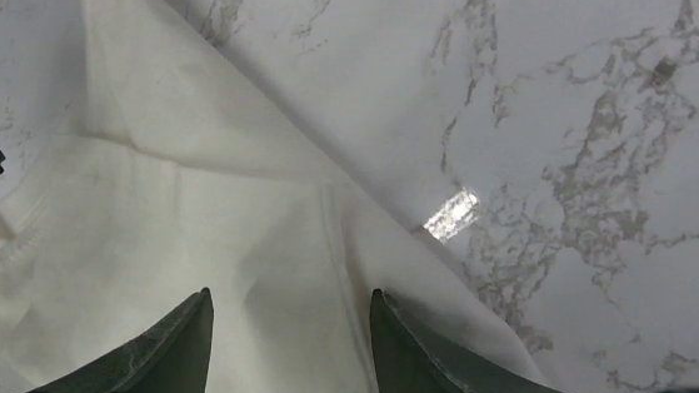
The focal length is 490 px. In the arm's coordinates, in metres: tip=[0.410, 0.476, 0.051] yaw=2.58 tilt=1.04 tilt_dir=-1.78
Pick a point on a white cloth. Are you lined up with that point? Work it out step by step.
White cloth: pixel (200, 189)
Spot straight below the gripper: (315, 303)
Error right in the image ~ -0.044 m
Error up in the image ~ 0.041 m
Image right, in the arm's axes = (cos(yaw), sin(yaw)) = (cos(2.58), sin(2.58)) = (-0.846, 0.533)
Image up, in the arm's axes = (-sin(yaw), cos(yaw)) = (-0.533, -0.846)
Move = error right * image right + error up * image up = -0.044 * (-0.846, 0.533) + 0.041 * (-0.533, -0.846) = (0.015, -0.058) m
Target = tip + move = (0.410, 0.476) + (0.015, -0.058) = (0.425, 0.418) m
Length of the move = sqrt(0.015**2 + (-0.058)**2) = 0.060 m
Lined up (within 0.02 m)? 0.060 >= 0.02, so no
